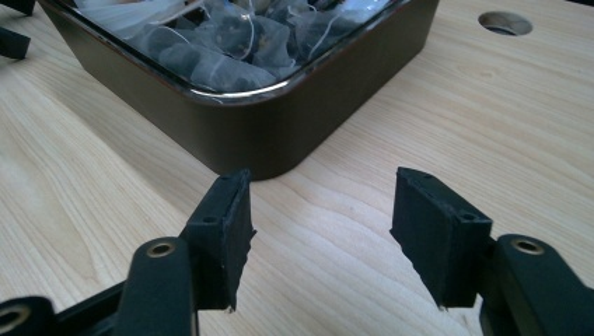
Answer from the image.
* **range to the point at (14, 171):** 20 centimeters
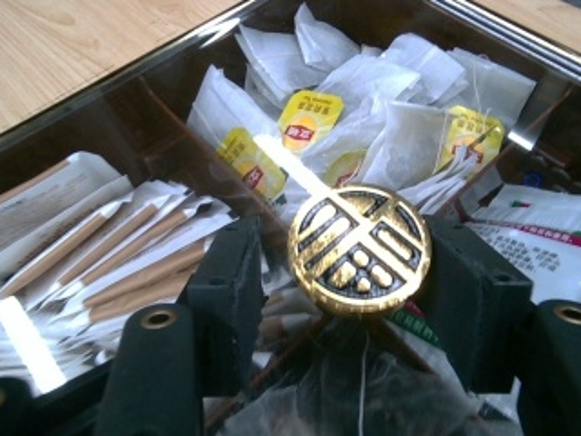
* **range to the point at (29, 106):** 25 centimeters
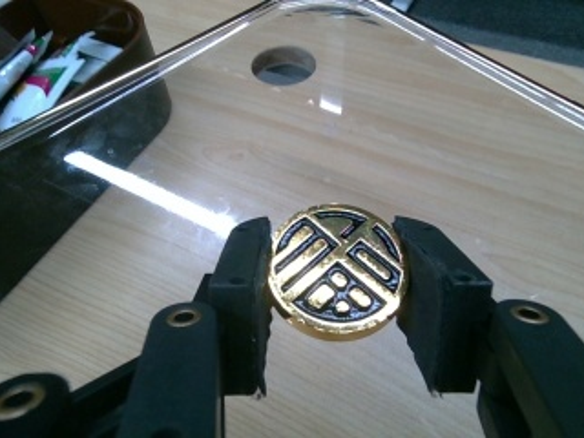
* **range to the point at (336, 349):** 19 centimeters
